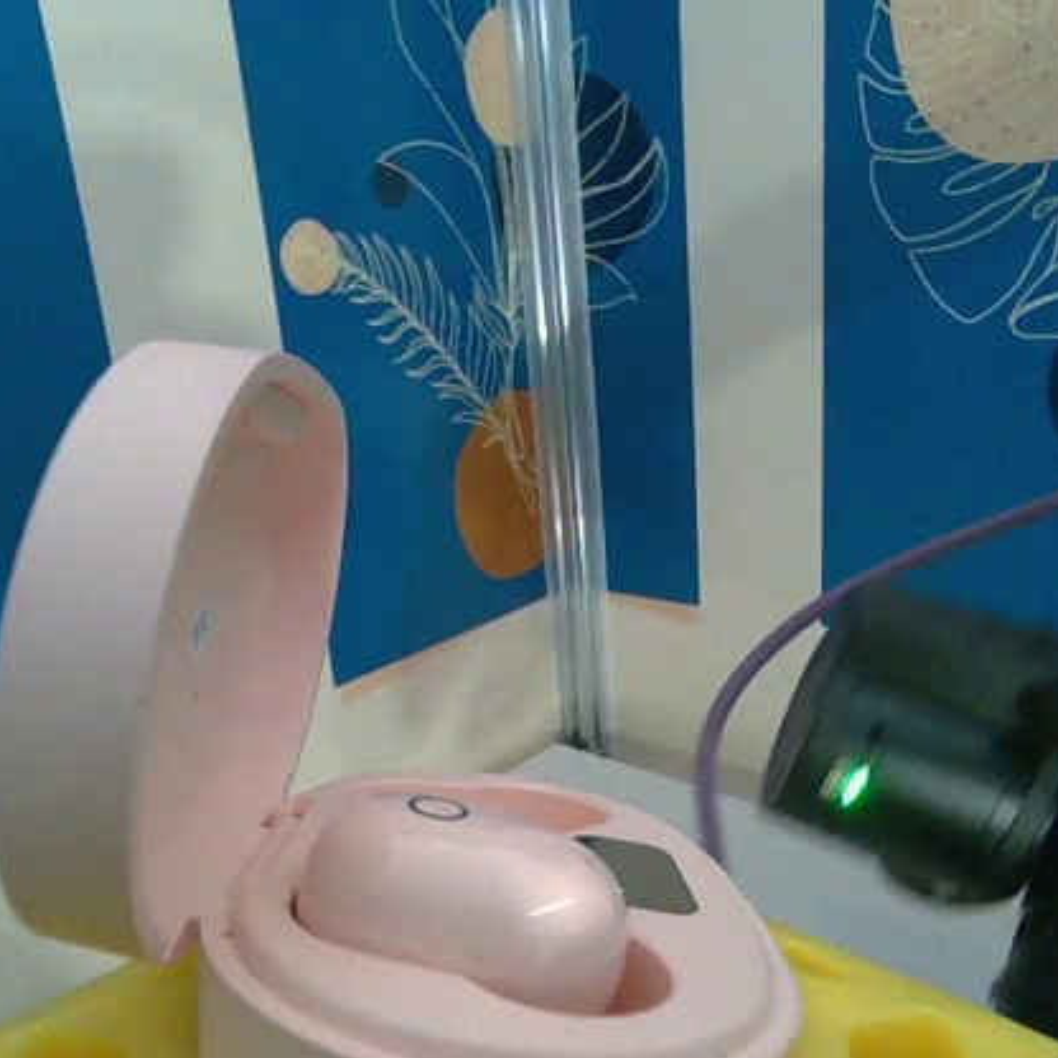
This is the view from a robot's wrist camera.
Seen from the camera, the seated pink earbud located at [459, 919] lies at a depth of 6.0 cm.
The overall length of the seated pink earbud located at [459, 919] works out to 2.1 cm.
